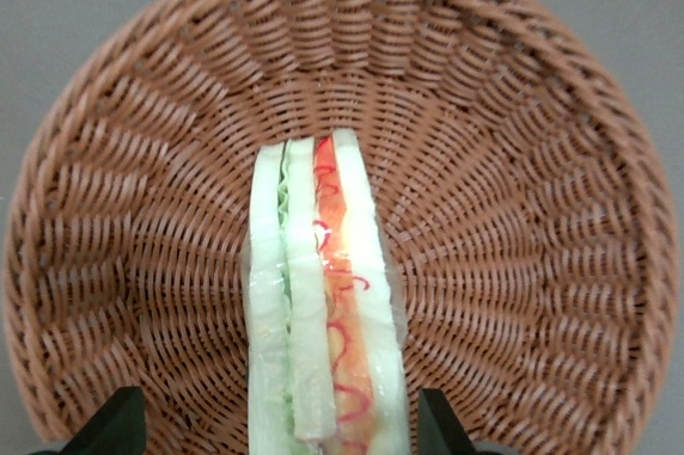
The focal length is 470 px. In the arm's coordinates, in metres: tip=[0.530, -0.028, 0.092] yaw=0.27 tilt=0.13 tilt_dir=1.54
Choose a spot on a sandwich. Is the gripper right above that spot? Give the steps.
Sandwich: pixel (318, 315)
Going straight down, the gripper lands at: (284, 396)
Gap right in the picture ≈ 0.012 m
Gap up in the picture ≈ 0.030 m
Picture right, in the arm's axes = (cos(yaw), sin(yaw)) = (cos(0.27), sin(0.27)) = (0.964, 0.267)
Picture up, in the arm's axes = (-sin(yaw), cos(yaw)) = (-0.267, 0.964)
Move = gap right × picture right + gap up × picture up = 0.012 × (0.964, 0.267) + 0.030 × (-0.267, 0.964) = (0.004, 0.032) m
New position = tip + move = (0.530, -0.028) + (0.004, 0.032) = (0.534, 0.004) m
Distance to move = √(0.004² + 0.032²) = 0.032 m
Lined up (within 0.02 m)? 0.032 ≥ 0.02, so no
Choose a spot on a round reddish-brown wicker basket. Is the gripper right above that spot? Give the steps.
Round reddish-brown wicker basket: pixel (507, 195)
Going straight down, the gripper lands at: (284, 396)
Gap right in the picture ≈ 0.115 m
Gap up in the picture ≈ 0.076 m
Picture right, in the arm's axes = (cos(yaw), sin(yaw)) = (cos(0.27), sin(0.27)) = (0.964, 0.267)
Picture up, in the arm's axes = (-sin(yaw), cos(yaw)) = (-0.267, 0.964)
Move = gap right × picture right + gap up × picture up = 0.115 × (0.964, 0.267) + 0.076 × (-0.267, 0.964) = (0.091, 0.104) m
New position = tip + move = (0.530, -0.028) + (0.091, 0.104) = (0.621, 0.076) m
Distance to move = √(0.091² + 0.104²) = 0.138 m
Lined up (within 0.02 m)? 0.138 ≥ 0.02, so no
